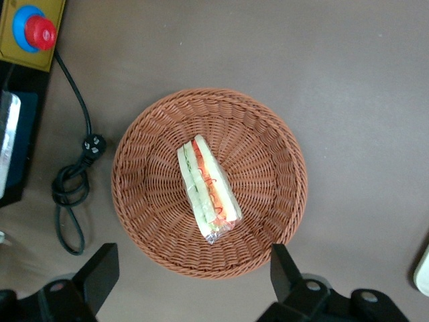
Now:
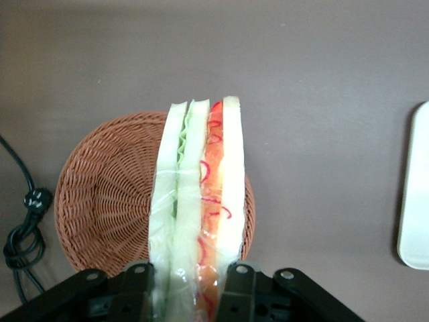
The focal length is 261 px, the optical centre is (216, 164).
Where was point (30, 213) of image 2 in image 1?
[83, 156]
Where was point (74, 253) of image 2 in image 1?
[122, 205]
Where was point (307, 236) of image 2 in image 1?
[336, 241]
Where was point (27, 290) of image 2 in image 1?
[64, 225]
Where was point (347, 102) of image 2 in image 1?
[415, 129]
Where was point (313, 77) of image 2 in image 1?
[391, 96]
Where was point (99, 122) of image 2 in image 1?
[170, 84]
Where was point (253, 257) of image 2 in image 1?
hidden
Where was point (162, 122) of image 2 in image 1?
[243, 104]
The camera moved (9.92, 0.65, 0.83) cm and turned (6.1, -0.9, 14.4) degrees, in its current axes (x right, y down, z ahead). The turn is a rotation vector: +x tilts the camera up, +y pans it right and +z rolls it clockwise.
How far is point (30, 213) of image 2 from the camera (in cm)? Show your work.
In image 1: (83, 156)
Lens distortion: small
Corrected for the turn = (83, 156) rotated by (-6.1, 0.9, -14.4) degrees = (93, 216)
Parallax in x = 93 − 30 = 63 px
Pixels from centre = 93 − 216 = -123 px
Depth = (focal length × move right − pixels from centre × move ahead) ÷ parallax = (261 × 9.92 − (-123) × 0.83) ÷ 63 = (2589.12 − (-102.09)) ÷ 63 = 2691.21 ÷ 63 = 42.7 cm
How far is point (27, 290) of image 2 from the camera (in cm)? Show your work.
In image 1: (64, 225)
Lens distortion: small
Corrected for the turn = (64, 225) rotated by (-6.1, 0.9, -14.4) degrees = (88, 291)
Parallax in x = 88 − 27 = 61 px
Pixels from centre = 88 − 216 = -128 px
Depth = (focal length × move right − pixels from centre × move ahead) ÷ parallax = (261 × 9.92 − (-128) × 0.83) ÷ 61 = (2589.12 − (-106.24)) ÷ 61 = 2695.36 ÷ 61 = 44.2 cm
